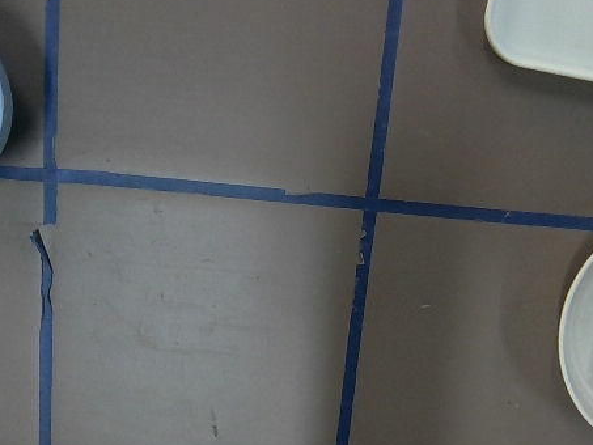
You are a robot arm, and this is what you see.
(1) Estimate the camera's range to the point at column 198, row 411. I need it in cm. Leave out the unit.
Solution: 47.8
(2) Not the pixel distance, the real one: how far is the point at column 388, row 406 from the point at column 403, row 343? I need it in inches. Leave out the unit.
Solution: 2.1
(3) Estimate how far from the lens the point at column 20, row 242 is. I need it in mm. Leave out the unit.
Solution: 459
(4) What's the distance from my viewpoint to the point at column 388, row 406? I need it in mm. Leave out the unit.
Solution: 478
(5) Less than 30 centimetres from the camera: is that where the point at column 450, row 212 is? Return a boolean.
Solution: false
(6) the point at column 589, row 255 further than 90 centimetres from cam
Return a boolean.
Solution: false
